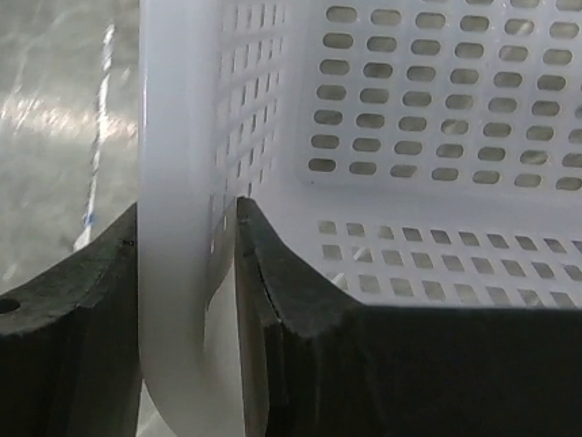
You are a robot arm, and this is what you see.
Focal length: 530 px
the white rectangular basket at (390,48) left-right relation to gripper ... Right
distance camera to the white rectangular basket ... 0.198 metres
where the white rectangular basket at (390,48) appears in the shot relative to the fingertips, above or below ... Above
